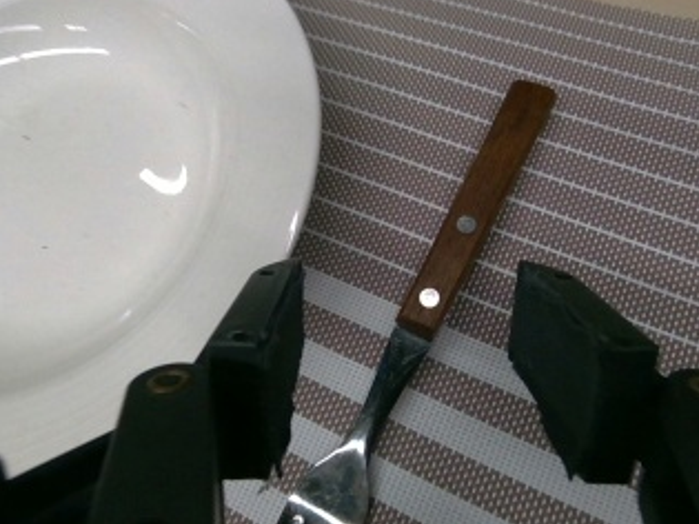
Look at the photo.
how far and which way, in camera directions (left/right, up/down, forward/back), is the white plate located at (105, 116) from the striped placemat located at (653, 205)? 7.9 in to the left, 1.5 in up, 1.1 in forward
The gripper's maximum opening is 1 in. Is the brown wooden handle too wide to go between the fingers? no
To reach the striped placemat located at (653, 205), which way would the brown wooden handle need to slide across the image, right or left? right
